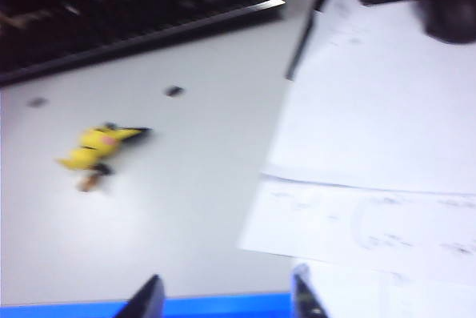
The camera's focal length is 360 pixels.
If we only count the gripper's forward direction, how far is the doll at (97, 149) from the fingertips? 21.2 centimetres
Compute the distance along the gripper's forward axis from the finger tips to the coin at (89, 182). 19.2 centimetres
Which side would I find the doll at (97, 149) on relative to my fingers, left or right? Left
Side of the coin at (89, 182) with respect to the end effector: left or right? Left
